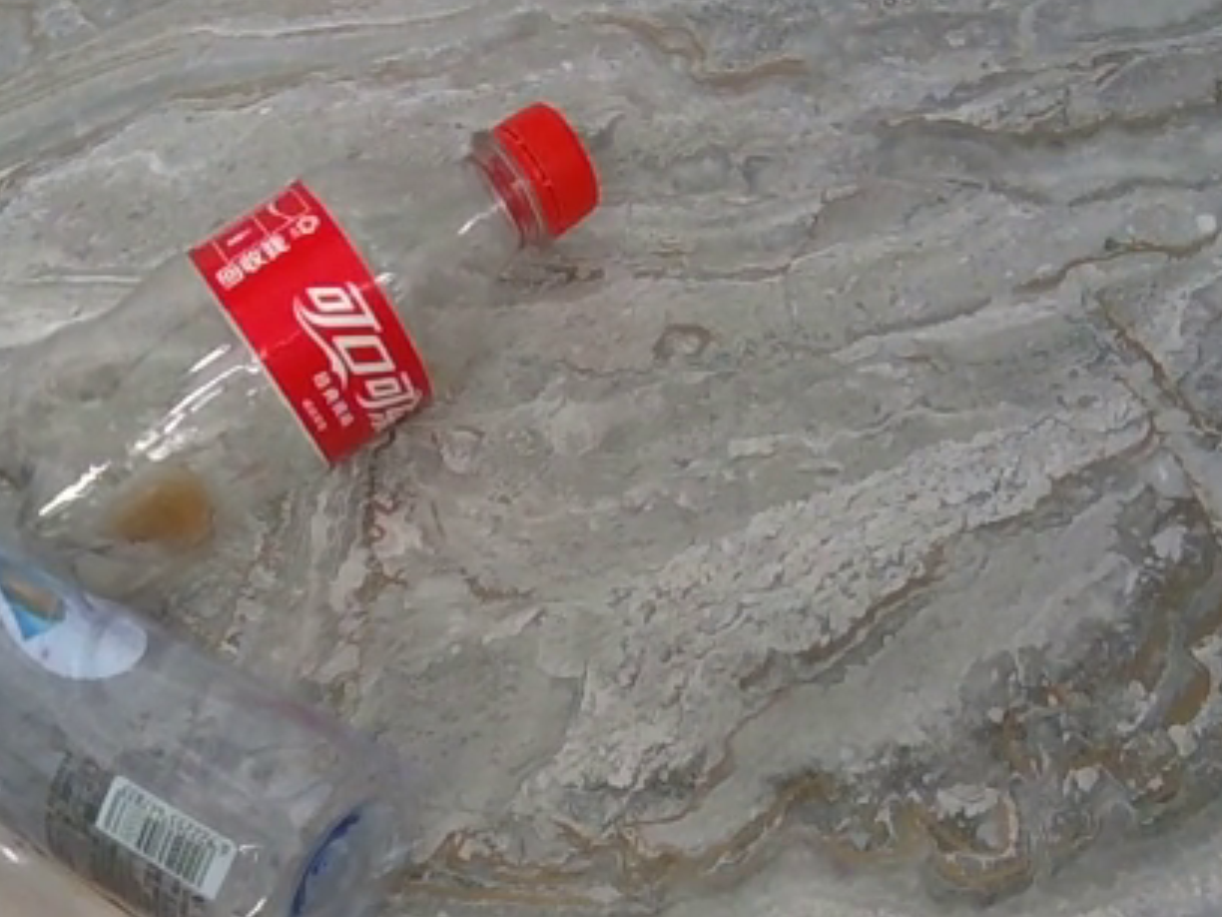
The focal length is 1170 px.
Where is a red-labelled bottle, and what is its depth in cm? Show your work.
Position in the image: (306, 328)
Endpoints: (232, 223), (368, 442)
Span in pixels = √((368 - 232)² + (442 - 223)²) = 258 px
Physical span ≈ 5.8 cm
Depth = focal length × physical span / span in pixels = 1170 × 5.8 / 258 = 26.3 cm
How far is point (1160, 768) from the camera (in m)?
0.228
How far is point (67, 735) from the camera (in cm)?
23.6
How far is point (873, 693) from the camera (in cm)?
24.8
